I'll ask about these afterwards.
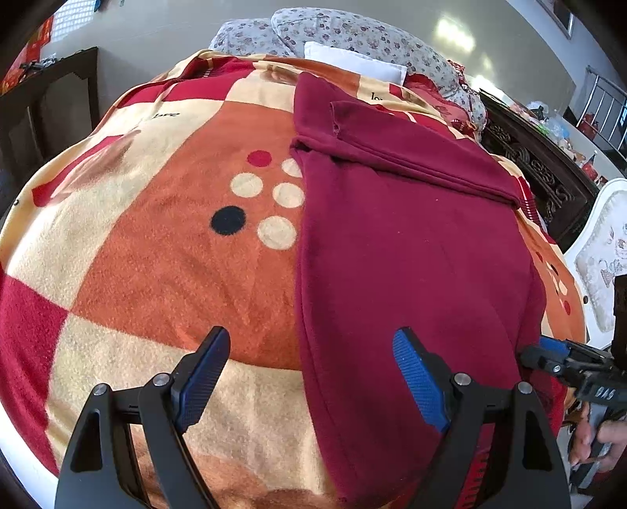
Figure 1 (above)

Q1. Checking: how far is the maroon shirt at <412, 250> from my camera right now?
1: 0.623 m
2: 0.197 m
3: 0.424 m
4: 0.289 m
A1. 2: 0.197 m

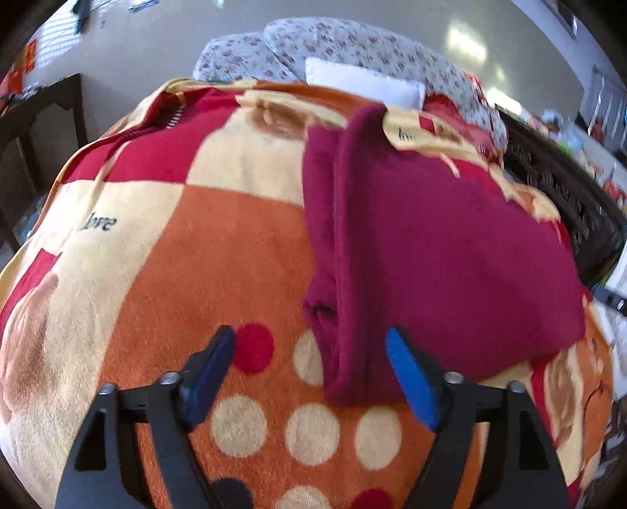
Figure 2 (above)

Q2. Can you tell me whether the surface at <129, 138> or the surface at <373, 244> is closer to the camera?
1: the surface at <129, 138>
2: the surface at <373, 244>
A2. 2: the surface at <373, 244>

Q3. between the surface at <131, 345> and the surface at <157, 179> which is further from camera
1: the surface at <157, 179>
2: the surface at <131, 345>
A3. 1: the surface at <157, 179>

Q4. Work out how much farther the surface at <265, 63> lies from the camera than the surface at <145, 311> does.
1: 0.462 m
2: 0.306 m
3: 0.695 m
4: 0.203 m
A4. 1: 0.462 m

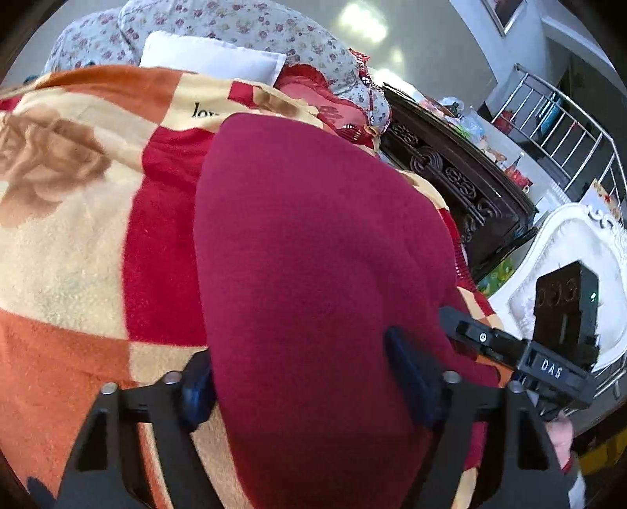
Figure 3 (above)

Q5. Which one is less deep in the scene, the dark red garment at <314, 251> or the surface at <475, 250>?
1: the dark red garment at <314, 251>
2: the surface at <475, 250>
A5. 1: the dark red garment at <314, 251>

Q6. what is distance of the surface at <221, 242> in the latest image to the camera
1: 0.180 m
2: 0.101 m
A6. 2: 0.101 m

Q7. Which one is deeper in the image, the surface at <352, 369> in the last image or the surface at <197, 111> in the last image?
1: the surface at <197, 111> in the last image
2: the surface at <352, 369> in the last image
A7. 1: the surface at <197, 111> in the last image

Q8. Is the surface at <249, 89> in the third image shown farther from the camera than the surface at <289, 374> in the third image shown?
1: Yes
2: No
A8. 1: Yes

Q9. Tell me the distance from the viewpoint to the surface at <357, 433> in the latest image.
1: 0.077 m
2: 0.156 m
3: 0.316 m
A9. 1: 0.077 m

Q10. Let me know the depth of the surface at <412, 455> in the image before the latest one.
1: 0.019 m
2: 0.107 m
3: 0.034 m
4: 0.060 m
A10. 2: 0.107 m

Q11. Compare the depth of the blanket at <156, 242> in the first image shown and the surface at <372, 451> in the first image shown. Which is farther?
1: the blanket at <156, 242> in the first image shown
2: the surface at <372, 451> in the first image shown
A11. 1: the blanket at <156, 242> in the first image shown

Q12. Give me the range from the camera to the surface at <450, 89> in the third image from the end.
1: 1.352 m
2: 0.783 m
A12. 2: 0.783 m

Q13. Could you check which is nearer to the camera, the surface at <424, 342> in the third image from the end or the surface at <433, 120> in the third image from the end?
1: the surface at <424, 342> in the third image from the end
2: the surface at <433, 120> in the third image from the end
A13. 1: the surface at <424, 342> in the third image from the end

